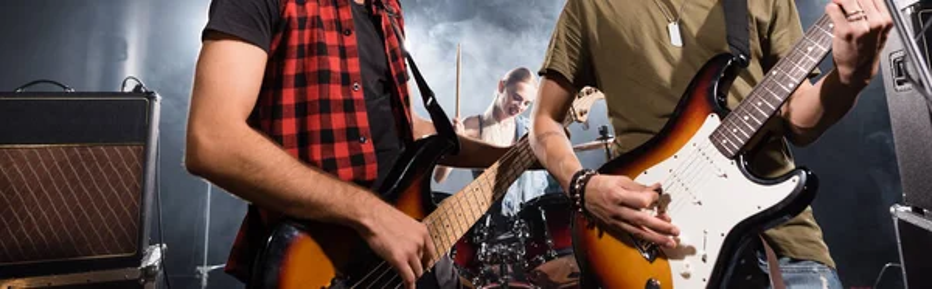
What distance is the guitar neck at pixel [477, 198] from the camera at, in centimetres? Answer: 127.3 centimetres
